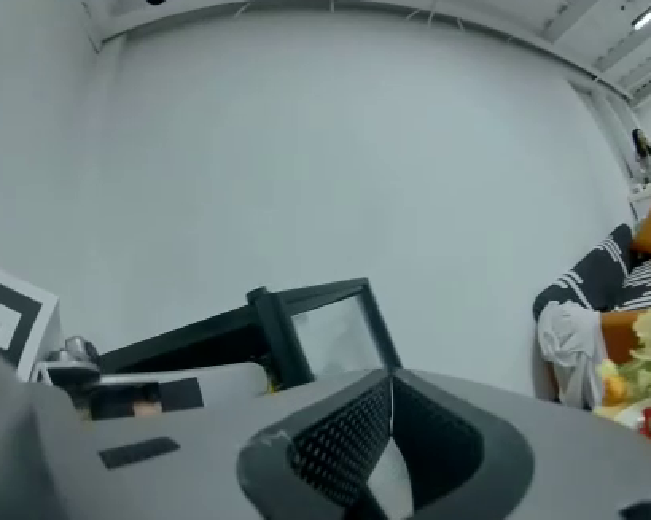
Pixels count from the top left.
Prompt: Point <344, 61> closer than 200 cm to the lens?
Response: yep

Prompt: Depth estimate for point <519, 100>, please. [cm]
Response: roughly 114 cm

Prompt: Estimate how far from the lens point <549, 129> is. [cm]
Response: roughly 112 cm

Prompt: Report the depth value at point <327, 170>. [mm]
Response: roughly 859 mm

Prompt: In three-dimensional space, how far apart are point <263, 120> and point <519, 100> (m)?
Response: roughly 1.71 m

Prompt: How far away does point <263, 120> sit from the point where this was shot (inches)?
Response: roughly 35 in

